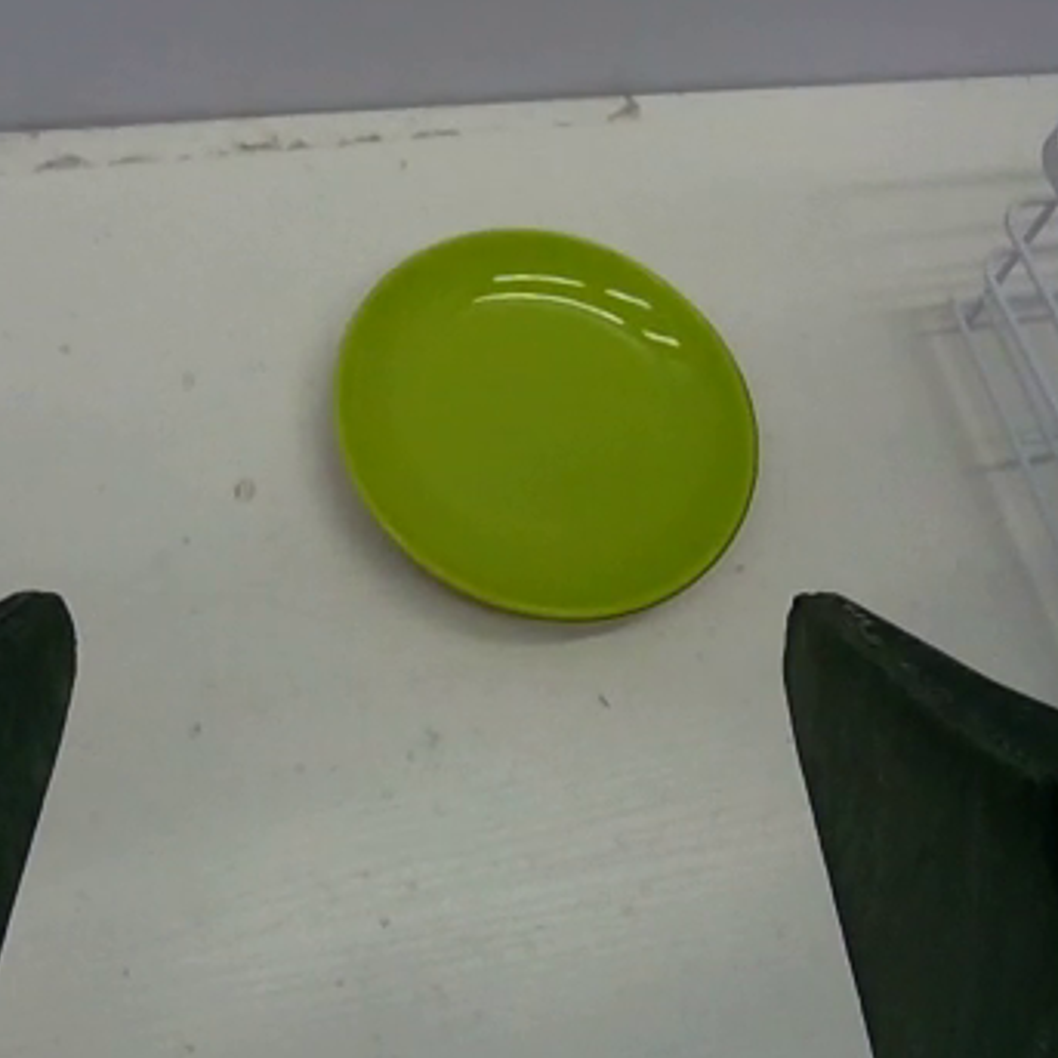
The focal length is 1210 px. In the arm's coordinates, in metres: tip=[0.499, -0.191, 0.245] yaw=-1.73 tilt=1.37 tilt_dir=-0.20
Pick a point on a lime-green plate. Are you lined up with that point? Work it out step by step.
Lime-green plate: at (547, 427)
Spot straight below the gripper: (311, 912)
Error right in the image ≈ 0.074 m
Error up in the image ≈ 0.164 m
Image right, in the arm's axes = (cos(yaw), sin(yaw)) = (cos(-1.73), sin(-1.73)) = (-0.159, -0.987)
Image up, in the arm's axes = (-sin(yaw), cos(yaw)) = (0.987, -0.159)
Move = error right × image right + error up × image up = 0.074 × (-0.159, -0.987) + 0.164 × (0.987, -0.159) = (0.150, -0.099) m
New position = tip + move = (0.499, -0.191) + (0.150, -0.099) = (0.649, -0.290) m
Length of the move = √(0.150² + (-0.099)²) = 0.180 m
Lined up (within 0.02 m)? 0.180 ≥ 0.02, so no
